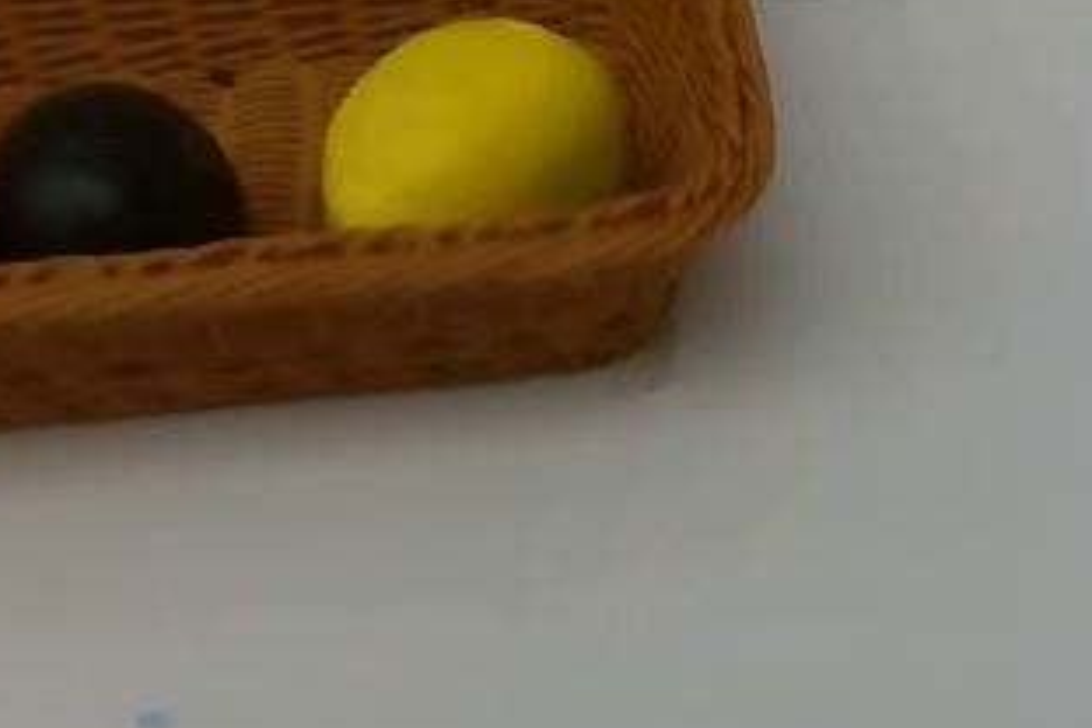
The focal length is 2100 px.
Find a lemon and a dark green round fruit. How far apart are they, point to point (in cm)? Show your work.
Lemon: at (488, 120), depth ~ 51.7 cm
Dark green round fruit: at (106, 173), depth ~ 51.0 cm
Offset in the image plane ~ 9.2 cm
Depth offset = 51.7 - 51.0 = 0.7 cm
Straight-line distance = sqrt(offset in the image plane**2 + depth offset**2) = sqrt(9.2**2 + 0.7**2) = 9.2 cm
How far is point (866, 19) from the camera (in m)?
0.67
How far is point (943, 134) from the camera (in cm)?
62.6
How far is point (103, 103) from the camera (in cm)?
52.3
